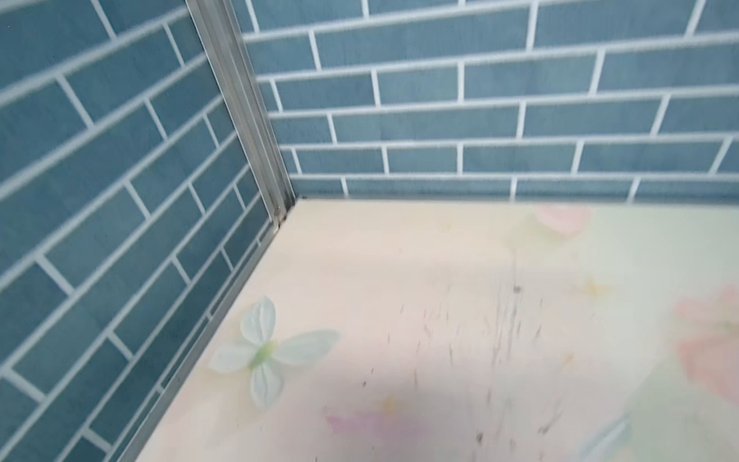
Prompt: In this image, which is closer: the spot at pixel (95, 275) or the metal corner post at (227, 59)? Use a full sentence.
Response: Comparing the spot at pixel (95, 275) with the metal corner post at (227, 59), the nearer to the camera is the spot at pixel (95, 275).

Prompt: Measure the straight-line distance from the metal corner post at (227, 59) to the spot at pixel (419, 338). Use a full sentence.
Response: A string stretched from the metal corner post at (227, 59) to the spot at pixel (419, 338) would measure 34.8 cm.

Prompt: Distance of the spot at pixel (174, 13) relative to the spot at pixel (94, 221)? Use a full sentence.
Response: A string stretched from the spot at pixel (94, 221) to the spot at pixel (174, 13) would measure 20.8 cm.

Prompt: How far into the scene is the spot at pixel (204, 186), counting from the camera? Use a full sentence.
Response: Along the camera's viewing axis, the spot at pixel (204, 186) is 42.3 cm out.

